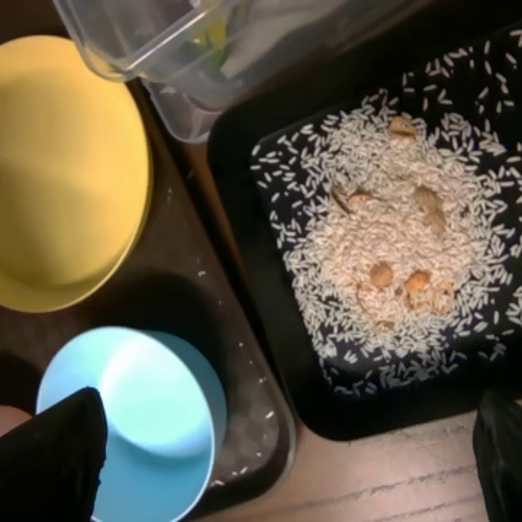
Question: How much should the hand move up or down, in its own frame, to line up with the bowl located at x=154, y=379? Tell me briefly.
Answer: You'd move 0.131 m down.

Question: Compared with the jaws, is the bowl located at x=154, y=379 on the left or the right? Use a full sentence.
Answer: Relative to my fingers, the bowl located at x=154, y=379 is on my left.

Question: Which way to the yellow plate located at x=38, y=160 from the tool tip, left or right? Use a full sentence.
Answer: The side of the gripper that the yellow plate is on is the left.

